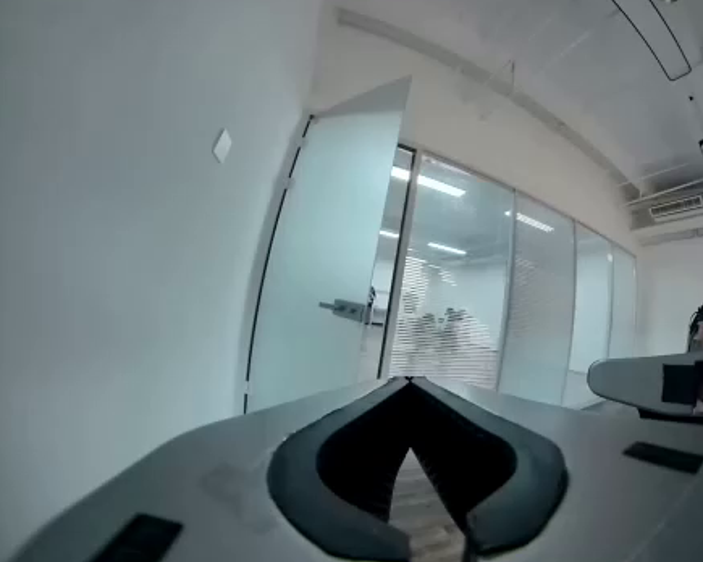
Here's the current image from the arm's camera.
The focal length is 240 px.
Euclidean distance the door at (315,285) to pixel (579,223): 319 cm
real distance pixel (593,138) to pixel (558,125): 50 cm
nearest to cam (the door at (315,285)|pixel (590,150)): the door at (315,285)
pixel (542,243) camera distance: 202 cm
